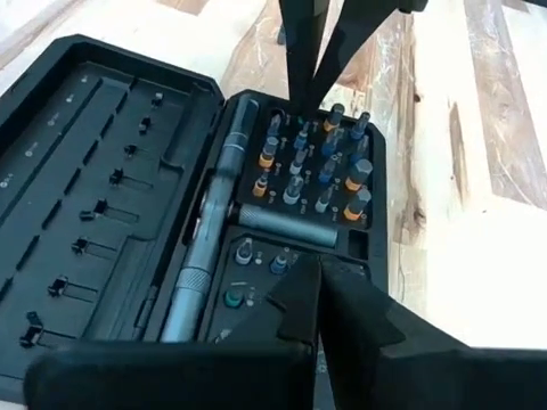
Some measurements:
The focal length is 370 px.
Query: I need to know which is nearer the camera, point (407, 106) or point (7, 80).
Result: point (7, 80)
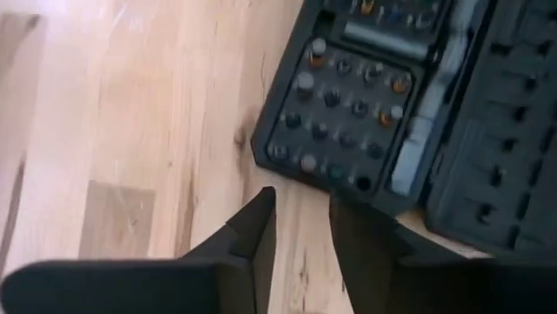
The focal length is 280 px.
Query: I need to know which is nearer the camera, point (86, 152) or point (396, 145).
Result: point (396, 145)
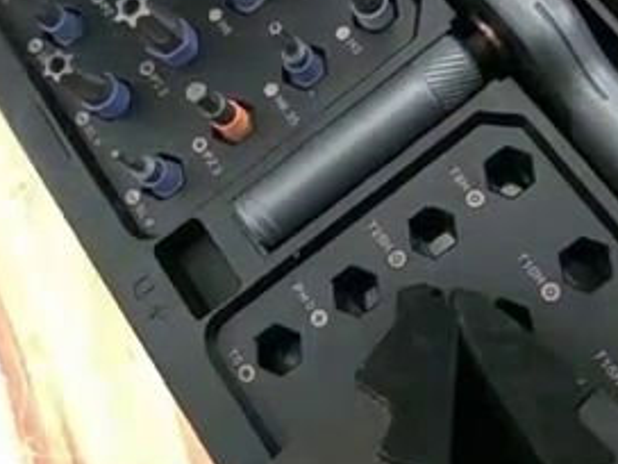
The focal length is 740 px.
Query: I need to know which is nearer the camera, point (346, 233) or point (30, 374).
Result: point (346, 233)
